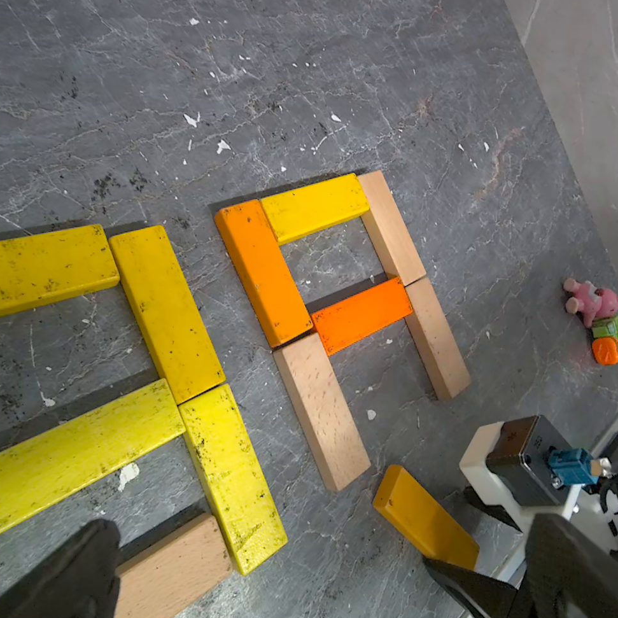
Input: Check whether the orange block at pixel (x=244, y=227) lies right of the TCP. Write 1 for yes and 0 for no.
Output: 0
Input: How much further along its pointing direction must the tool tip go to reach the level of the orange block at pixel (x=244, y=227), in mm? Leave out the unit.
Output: 199
